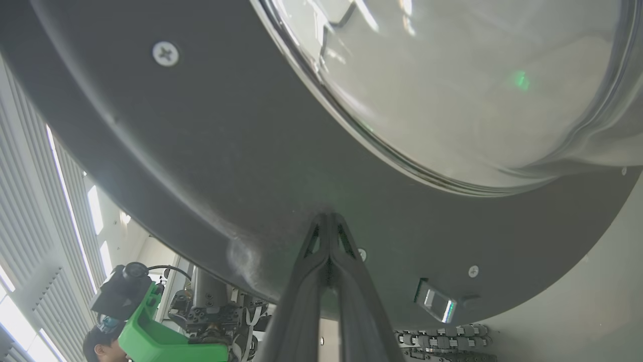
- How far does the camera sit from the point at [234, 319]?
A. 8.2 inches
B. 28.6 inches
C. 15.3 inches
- C
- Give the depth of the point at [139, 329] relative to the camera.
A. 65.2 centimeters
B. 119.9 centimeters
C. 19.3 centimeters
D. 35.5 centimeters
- D
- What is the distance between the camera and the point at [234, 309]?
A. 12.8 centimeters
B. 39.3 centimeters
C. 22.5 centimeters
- B
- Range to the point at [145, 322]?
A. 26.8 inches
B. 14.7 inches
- B
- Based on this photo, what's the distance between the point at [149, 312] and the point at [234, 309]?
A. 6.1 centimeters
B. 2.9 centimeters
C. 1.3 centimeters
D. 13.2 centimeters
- D
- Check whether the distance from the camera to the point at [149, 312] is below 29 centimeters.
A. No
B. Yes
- A
